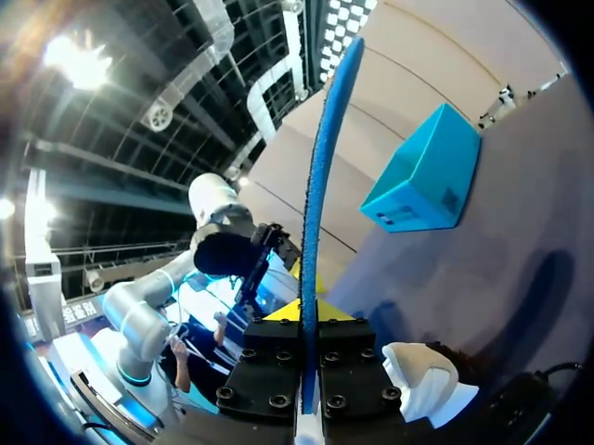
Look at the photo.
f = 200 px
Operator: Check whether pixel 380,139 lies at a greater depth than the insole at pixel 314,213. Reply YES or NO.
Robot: YES
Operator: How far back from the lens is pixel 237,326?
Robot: 166.6 centimetres
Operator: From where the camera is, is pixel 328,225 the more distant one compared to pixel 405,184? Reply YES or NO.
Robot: YES
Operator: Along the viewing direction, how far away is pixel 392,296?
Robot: 39.8 centimetres
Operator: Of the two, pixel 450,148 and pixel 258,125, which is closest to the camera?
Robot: pixel 450,148
